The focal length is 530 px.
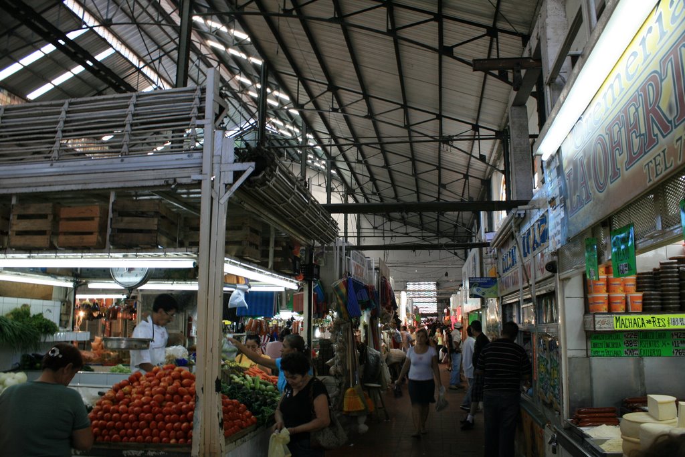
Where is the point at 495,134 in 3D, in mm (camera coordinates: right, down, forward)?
(3504, -2147, 12078)

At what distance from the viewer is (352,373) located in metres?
7.69

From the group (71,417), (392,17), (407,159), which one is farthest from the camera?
(407,159)

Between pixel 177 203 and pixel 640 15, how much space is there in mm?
3612

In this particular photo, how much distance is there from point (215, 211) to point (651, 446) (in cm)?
315

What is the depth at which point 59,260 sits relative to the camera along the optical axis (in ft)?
14.4

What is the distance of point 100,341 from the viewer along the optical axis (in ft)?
24.4

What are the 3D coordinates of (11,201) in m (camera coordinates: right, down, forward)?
(-2.82, -0.23, 4.48)

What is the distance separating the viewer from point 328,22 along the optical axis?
9203 mm

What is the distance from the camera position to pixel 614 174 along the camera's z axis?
315 cm

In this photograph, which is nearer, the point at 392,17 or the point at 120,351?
the point at 120,351

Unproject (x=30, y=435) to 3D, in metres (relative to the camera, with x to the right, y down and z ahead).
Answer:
(-1.52, 1.01, 2.57)

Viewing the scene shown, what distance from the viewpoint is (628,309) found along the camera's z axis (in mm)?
4371

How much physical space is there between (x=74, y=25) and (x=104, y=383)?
1066 centimetres

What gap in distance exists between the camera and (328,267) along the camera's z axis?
782 cm

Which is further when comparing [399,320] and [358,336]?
[399,320]

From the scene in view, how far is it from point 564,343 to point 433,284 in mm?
25316

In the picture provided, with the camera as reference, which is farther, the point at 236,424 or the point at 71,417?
the point at 236,424

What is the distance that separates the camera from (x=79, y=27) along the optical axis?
482 inches

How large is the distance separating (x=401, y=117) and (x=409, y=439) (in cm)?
819

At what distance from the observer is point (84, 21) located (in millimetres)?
12727

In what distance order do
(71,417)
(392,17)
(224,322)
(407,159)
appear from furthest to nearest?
(407,159)
(224,322)
(392,17)
(71,417)

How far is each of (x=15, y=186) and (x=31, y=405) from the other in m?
2.41
